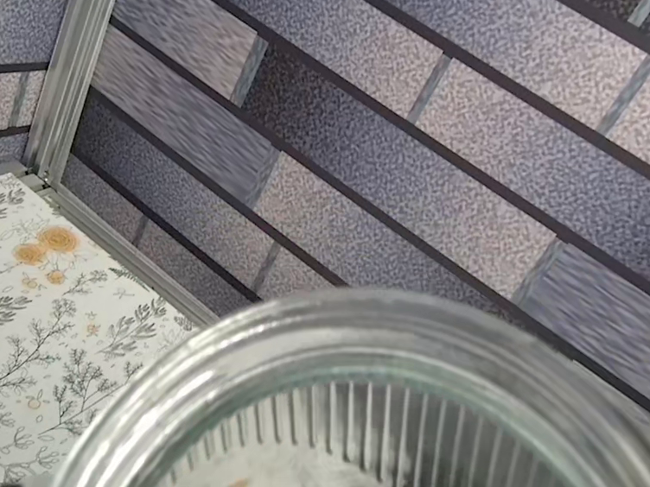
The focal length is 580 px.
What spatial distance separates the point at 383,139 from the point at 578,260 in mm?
213

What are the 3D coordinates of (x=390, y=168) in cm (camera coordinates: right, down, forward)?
(6.7, -7.5, 59.6)

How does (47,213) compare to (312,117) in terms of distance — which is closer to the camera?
(312,117)

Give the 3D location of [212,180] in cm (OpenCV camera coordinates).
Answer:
(-13.4, -7.4, 68.7)

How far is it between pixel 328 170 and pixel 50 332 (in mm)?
308

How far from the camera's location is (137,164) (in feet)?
2.38

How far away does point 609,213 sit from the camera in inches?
21.03

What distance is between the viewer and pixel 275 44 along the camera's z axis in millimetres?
601

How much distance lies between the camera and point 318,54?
58.7 cm

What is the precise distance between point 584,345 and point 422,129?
25.0cm

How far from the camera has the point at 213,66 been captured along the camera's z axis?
638 mm

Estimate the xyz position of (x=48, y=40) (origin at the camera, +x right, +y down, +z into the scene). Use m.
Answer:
(-0.326, -0.227, 0.660)

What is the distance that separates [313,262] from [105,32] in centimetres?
36.2

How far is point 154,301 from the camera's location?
634 mm

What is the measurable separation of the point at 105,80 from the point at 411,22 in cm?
39.1

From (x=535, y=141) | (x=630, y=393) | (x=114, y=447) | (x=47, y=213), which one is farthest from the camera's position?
(x=47, y=213)

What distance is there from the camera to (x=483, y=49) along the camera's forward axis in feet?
1.73

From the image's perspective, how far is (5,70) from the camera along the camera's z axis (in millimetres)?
633

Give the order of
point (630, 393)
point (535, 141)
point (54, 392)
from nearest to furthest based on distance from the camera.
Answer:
point (54, 392) < point (535, 141) < point (630, 393)

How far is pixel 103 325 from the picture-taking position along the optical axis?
0.58 meters

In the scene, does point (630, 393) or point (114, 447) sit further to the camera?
point (630, 393)

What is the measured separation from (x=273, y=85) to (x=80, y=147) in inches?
11.93

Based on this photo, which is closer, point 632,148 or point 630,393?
point 632,148
